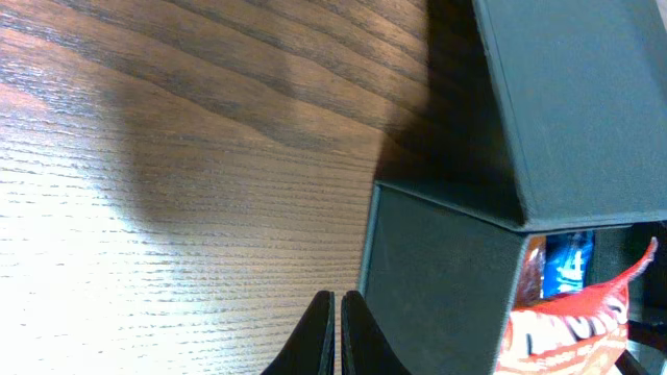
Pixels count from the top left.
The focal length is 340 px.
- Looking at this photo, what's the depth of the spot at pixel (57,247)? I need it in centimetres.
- ~11.5 cm
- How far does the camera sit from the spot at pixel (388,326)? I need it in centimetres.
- ~16.8 cm
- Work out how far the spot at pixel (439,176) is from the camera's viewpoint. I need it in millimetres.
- ~194 mm
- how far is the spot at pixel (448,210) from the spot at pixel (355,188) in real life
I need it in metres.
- ~0.050 m
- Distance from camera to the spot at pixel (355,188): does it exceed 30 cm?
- no
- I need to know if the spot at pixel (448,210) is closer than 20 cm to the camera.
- yes
